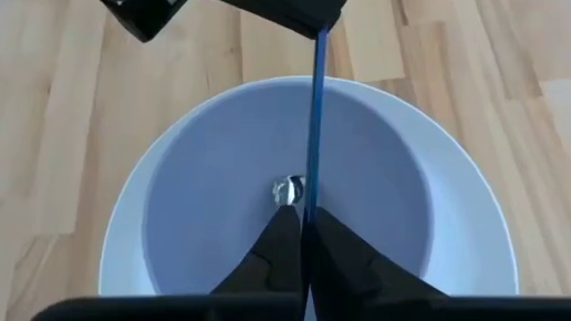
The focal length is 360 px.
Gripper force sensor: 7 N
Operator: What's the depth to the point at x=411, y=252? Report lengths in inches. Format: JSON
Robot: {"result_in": 7.0}
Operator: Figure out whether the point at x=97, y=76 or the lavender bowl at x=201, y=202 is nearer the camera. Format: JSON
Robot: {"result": "lavender bowl at x=201, y=202"}
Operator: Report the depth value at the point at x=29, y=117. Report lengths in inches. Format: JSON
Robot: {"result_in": 12.7}
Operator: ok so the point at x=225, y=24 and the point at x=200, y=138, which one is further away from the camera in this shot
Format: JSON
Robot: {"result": "point at x=225, y=24"}
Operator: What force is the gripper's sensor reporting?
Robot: The gripper's force sensor is reporting 7 N.
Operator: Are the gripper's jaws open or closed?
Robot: Closed, or nearly so
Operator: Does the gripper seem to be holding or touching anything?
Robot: It seems to be touching a long, thin blue strip, though it's hard to tell what that is.
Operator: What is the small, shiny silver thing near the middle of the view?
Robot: It's a rounded, reflective metallic object, but it's too hidden to say exactly what it is.
